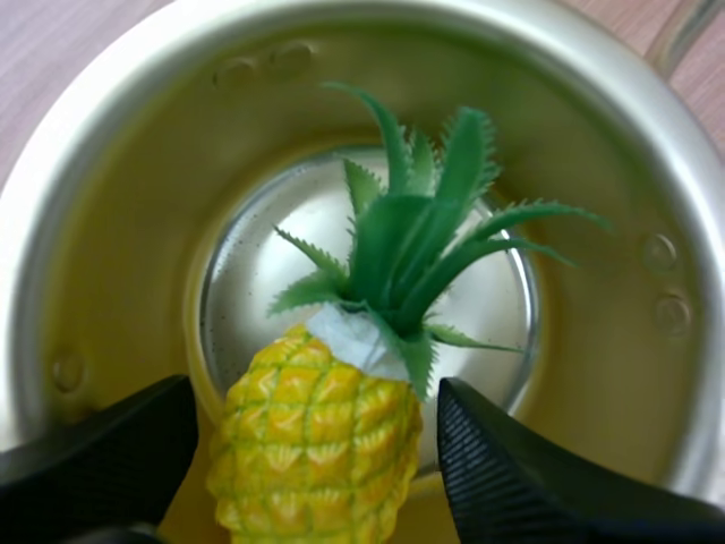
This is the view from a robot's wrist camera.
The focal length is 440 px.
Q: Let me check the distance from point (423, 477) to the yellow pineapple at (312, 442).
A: approx. 8.8 cm
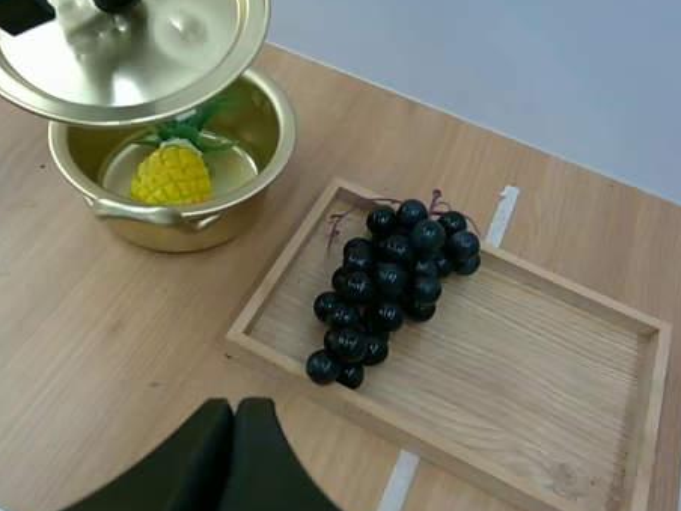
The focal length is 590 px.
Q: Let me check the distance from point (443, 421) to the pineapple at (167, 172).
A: approx. 24.2 cm
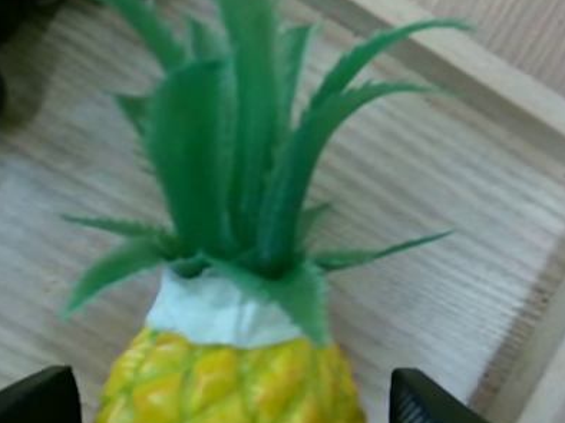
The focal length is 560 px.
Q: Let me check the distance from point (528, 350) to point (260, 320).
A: approx. 8.6 cm
